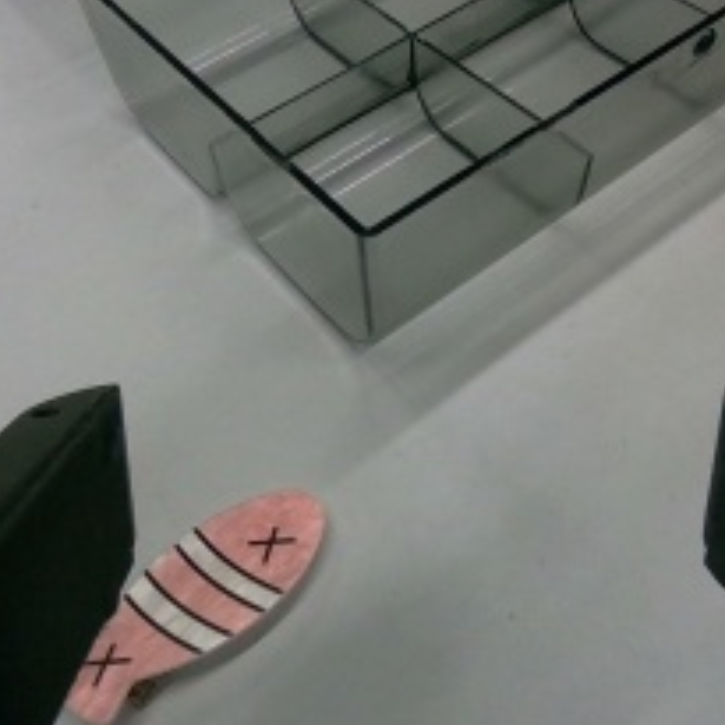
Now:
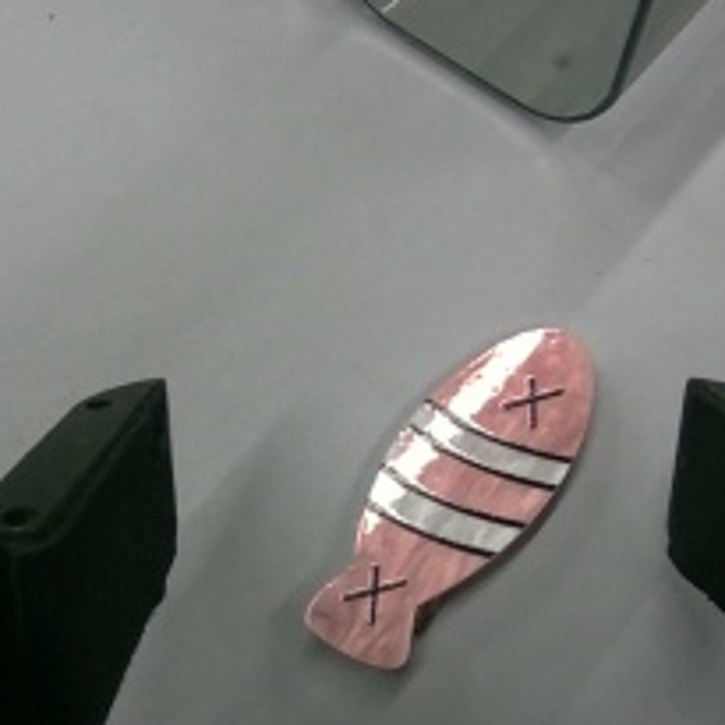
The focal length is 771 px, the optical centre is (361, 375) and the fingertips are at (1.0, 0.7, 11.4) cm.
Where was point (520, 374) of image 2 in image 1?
[268, 521]
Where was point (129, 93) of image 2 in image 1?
[69, 269]
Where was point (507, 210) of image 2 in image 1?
[305, 400]
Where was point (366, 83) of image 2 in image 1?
[235, 290]
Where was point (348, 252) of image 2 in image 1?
[181, 411]
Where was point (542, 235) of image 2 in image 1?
[325, 422]
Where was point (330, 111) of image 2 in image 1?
[204, 306]
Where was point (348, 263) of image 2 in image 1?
[178, 418]
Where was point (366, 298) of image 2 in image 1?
[181, 446]
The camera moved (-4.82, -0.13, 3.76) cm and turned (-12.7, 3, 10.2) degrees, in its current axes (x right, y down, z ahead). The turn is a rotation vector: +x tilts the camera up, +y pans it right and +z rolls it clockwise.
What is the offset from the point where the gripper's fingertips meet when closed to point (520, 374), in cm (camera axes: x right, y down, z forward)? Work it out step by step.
In image 1: (268, 521)
Lens distortion: small
With the camera's turn undone = (268, 521) rotated by (12.7, -3, -10.2) degrees = (241, 367)
Parallax in x = 241 - 520 = -279 px
Pixels from centre = 241 - 361 = -120 px
Depth = (focal length × move right - pixels from centre × move ahead) / parallax = (771 × (-4.82) - (-120) × 3.76) / (-279) = (-3716.22 - (-451.2)) / (-279) = -3265.02 / (-279) = 11.7 cm
Right of the camera = (x - centre x) × depth / focal length = (520 - 361) × 11.7 / 771 = 2.4 cm
Down from the camera = (y - centre y) × depth / focal length = (374 - 375) × 11.7 / 771 = 0.0 cm
From the fingertips = (right, down, depth) - fingertips = (2.4, 0.0, 11.7) - (1.0, 0.7, 11.4) = (1.4, -0.7, 0.3) cm
Would the fingertips close on that exact spot? maybe
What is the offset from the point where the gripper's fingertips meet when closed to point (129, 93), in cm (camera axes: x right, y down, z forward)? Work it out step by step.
In image 1: (69, 269)
Lens distortion: small
With the camera's turn undone = (69, 269) rotated by (12.7, -3, -10.2) degrees = (-25, 146)
Parallax in x = -25 - 129 = -154 px
Pixels from centre = -25 - 361 = -386 px
Depth = (focal length × move right - pixels from centre × move ahead) / parallax = (771 × (-4.82) - (-386) × 3.76) / (-154) = (-3716.22 - (-1451.36)) / (-154) = -2264.86 / (-154) = 14.7 cm
Right of the camera = (x - centre x) × depth / focal length = (129 - 361) × 14.7 / 771 = -4.4 cm
Down from the camera = (y - centre y) × depth / focal length = (93 - 375) × 14.7 / 771 = -5.4 cm
From the fingertips = (right, down, depth) - fingertips = (-4.4, -5.4, 14.7) - (1.0, 0.7, 11.4) = (-5.4, -6.1, 3.3) cm
Would the fingertips close on that exact spot? no
